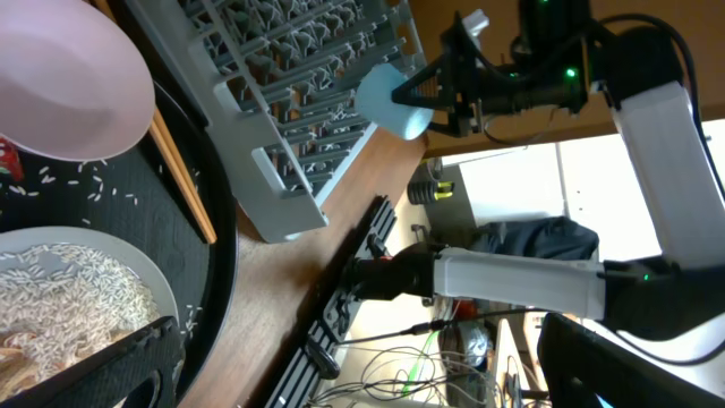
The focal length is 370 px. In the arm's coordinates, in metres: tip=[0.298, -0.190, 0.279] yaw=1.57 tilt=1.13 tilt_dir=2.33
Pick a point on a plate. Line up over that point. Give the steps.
Plate: pixel (18, 239)
Going straight down, the gripper lands at: (9, 299)
Gap right in the picture ~ -0.005 m, ignoring height (the point only appears right of the landing spot because of the viewpoint)
Gap up in the picture ~ 0.040 m
Picture right, in the arm's axes = (cos(yaw), sin(yaw)) = (cos(1.57), sin(1.57)) = (0.001, 1.000)
Picture up, in the arm's axes = (-sin(yaw), cos(yaw)) = (-1.000, 0.001)
Move = gap right * picture right + gap up * picture up = -0.005 * (0.001, 1.000) + 0.040 * (-1.000, 0.001) = (-0.040, -0.005) m
Target = tip + move = (0.298, -0.190) + (-0.040, -0.005) = (0.258, -0.195) m
Length of the move = sqrt((-0.040)**2 + (-0.005)**2) = 0.040 m
Lined up to begin with (within 0.02 m)? 0.040 >= 0.02, so no
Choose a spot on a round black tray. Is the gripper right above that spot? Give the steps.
Round black tray: pixel (154, 222)
Going straight down, the gripper lands at: (9, 299)
Gap right in the picture ~ 0.094 m
Gap up in the picture ~ 0.067 m
Picture right, in the arm's axes = (cos(yaw), sin(yaw)) = (cos(1.57), sin(1.57)) = (0.001, 1.000)
Picture up, in the arm's axes = (-sin(yaw), cos(yaw)) = (-1.000, 0.001)
Move = gap right * picture right + gap up * picture up = 0.094 * (0.001, 1.000) + 0.067 * (-1.000, 0.001) = (-0.067, 0.094) m
Target = tip + move = (0.298, -0.190) + (-0.067, 0.094) = (0.231, -0.096) m
Length of the move = sqrt((-0.067)**2 + 0.094**2) = 0.115 m
Lined up (within 0.02 m)? 0.115 >= 0.02, so no
